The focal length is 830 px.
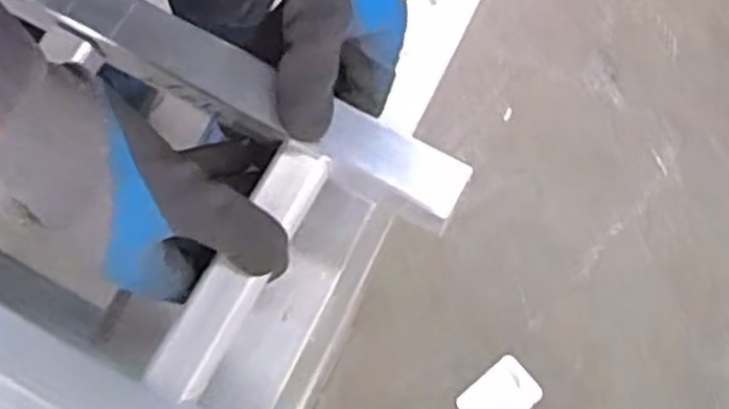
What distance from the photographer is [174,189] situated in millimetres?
369

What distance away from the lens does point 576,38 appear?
1139 millimetres

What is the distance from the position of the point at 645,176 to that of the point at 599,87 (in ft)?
0.45

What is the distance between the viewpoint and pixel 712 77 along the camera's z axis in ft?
3.70

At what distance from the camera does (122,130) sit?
0.36 metres

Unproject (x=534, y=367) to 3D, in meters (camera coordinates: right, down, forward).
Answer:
(0.219, 0.210, 1.056)

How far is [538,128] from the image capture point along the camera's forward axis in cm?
110.6

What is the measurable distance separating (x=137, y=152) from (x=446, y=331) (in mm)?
775

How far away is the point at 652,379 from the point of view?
1.05 metres

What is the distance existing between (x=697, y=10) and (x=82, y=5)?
0.96m

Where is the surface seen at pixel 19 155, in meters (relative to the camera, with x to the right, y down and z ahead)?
(-0.140, -0.020, 0.347)

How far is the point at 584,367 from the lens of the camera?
3.460ft

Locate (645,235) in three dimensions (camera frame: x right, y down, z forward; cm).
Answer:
(37.3, 4.2, 108.2)

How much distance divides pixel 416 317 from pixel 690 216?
1.280 feet

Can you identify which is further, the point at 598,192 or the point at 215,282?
the point at 598,192

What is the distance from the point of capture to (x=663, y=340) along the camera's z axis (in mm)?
1054

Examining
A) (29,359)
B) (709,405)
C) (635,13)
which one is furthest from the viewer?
(635,13)

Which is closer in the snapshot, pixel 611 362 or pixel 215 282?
pixel 215 282

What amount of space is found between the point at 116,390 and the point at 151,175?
0.330ft

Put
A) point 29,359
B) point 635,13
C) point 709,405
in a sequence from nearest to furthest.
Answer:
point 29,359
point 709,405
point 635,13

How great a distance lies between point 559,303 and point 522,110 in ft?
0.86

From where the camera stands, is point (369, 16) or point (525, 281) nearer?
point (369, 16)

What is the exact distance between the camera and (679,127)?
1112mm
